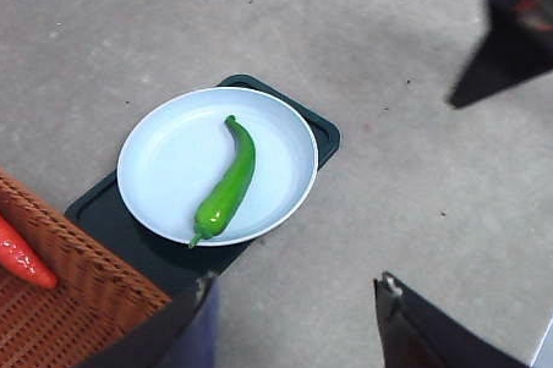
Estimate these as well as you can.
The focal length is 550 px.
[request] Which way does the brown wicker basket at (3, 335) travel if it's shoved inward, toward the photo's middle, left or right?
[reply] right
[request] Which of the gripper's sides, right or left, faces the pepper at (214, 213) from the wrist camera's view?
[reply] left
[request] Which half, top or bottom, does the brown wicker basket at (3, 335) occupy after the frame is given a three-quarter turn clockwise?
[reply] bottom
